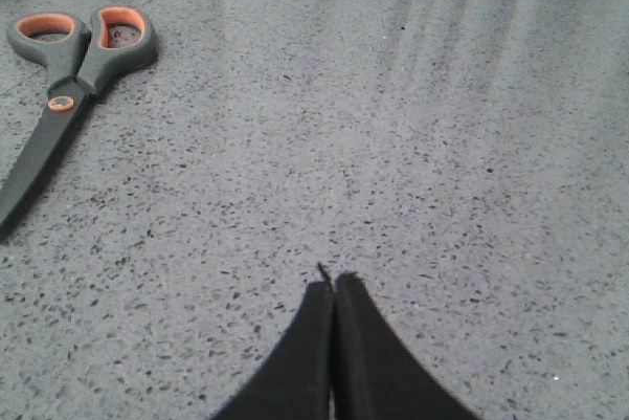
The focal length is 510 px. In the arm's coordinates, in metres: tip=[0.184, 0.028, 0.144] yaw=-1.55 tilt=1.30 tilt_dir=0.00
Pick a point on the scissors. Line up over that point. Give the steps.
Scissors: pixel (65, 93)
Spot straight below the gripper: (334, 415)
Error right in the picture ≈ -0.127 m
Error up in the picture ≈ 0.151 m
Picture right, in the arm's axes = (cos(yaw), sin(yaw)) = (cos(-1.55), sin(-1.55)) = (0.021, -1.000)
Picture up, in the arm's axes = (-sin(yaw), cos(yaw)) = (1.000, 0.021)
Move = error right × picture right + error up × picture up = -0.127 × (0.021, -1.000) + 0.151 × (1.000, 0.021) = (0.148, 0.130) m
New position = tip + move = (0.184, 0.028) + (0.148, 0.130) = (0.332, 0.158) m
Length of the move = √(0.148² + 0.130²) = 0.197 m
Lined up to begin with (within 0.02 m)? 0.197 ≥ 0.02, so no
